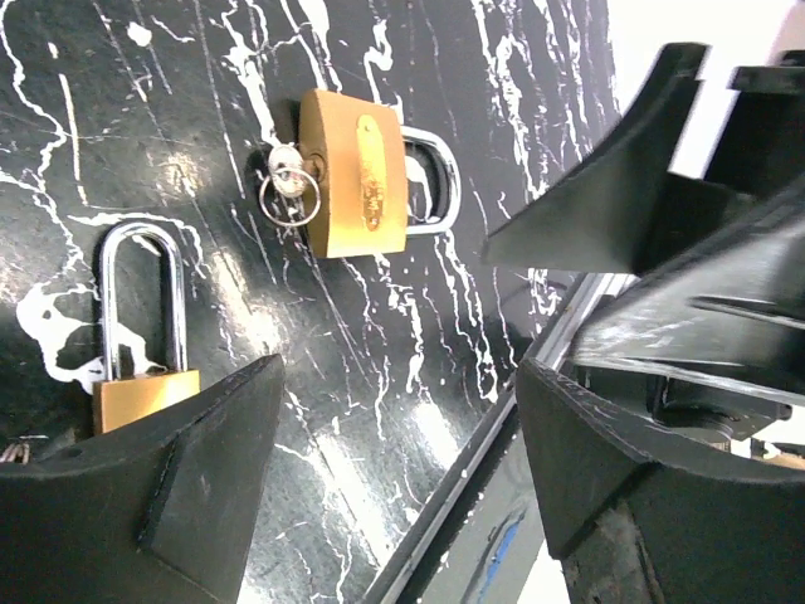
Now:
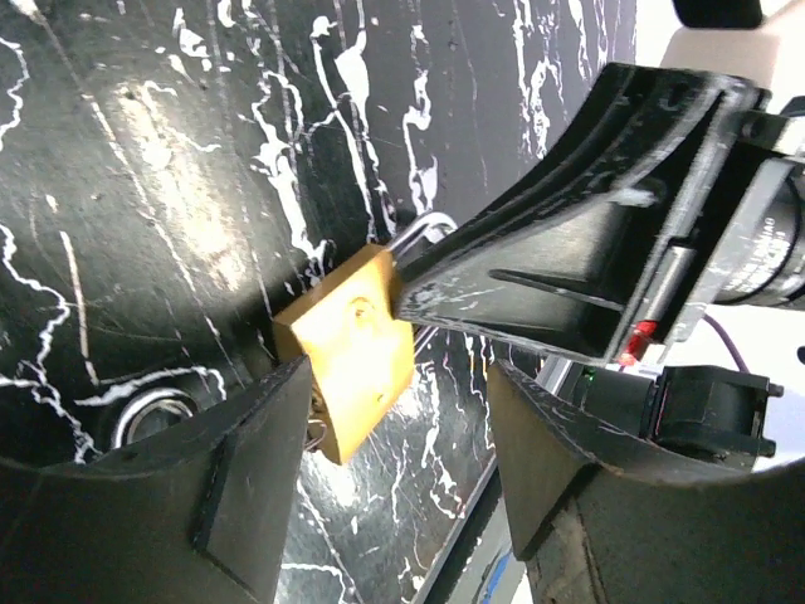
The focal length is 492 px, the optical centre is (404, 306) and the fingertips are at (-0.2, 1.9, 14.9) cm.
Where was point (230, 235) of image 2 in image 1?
[204, 115]
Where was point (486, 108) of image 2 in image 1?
[449, 66]
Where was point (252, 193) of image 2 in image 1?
[223, 85]
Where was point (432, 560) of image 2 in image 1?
[426, 497]
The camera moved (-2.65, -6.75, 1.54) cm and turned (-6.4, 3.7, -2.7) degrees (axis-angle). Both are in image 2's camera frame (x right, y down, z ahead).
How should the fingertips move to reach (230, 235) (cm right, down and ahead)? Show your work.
Match in image 1: (204, 115)
Lens distortion: small
With the camera's turn undone = (204, 115) rotated by (6.4, -3.7, 2.7) degrees = (165, 31)
Disparity in y = 31 - 235 = -204 px
Pixels from centre = 31 - 306 = -275 px
Depth = (focal length * move down - pixels from centre * move ahead) / disparity = (492 * (-6.75) - (-275) * 1.54) / (-204) = (-3321 - (-423.5)) / (-204) = -2897.5 / (-204) = 14.2 cm
Right of the camera = (x - centre x) * depth / focal length = (230 - 404) * 14.2 / 492 = -5.0 cm
Down from the camera = (y - centre y) * depth / focal length = (235 - 306) * 14.2 / 492 = -2.0 cm
From the fingertips = (right, down, depth) - fingertips = (-5.0, -2.0, 14.2) - (-0.2, 1.9, 14.9) = (-4.8, -3.9, -0.7) cm
Between the fingers? no
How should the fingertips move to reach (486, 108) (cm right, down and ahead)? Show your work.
Match in image 1: (449, 66)
Lens distortion: small
With the camera's turn undone = (449, 66) rotated by (6.4, -3.7, 2.7) degrees = (432, -3)
Disparity in y = -3 - 108 = -111 px
Pixels from centre = -3 - 306 = -309 px
Depth = (focal length * move down - pixels from centre * move ahead) / disparity = (492 * (-6.75) - (-309) * 1.54) / (-111) = (-3321 - (-475.86)) / (-111) = -2845.14 / (-111) = 25.6 cm
Right of the camera = (x - centre x) * depth / focal length = (486 - 404) * 25.6 / 492 = 4.3 cm
Down from the camera = (y - centre y) * depth / focal length = (108 - 306) * 25.6 / 492 = -10.3 cm
From the fingertips = (right, down, depth) - fingertips = (4.3, -10.3, 25.6) - (-0.2, 1.9, 14.9) = (4.5, -12.2, 10.7) cm
Between the fingers? no
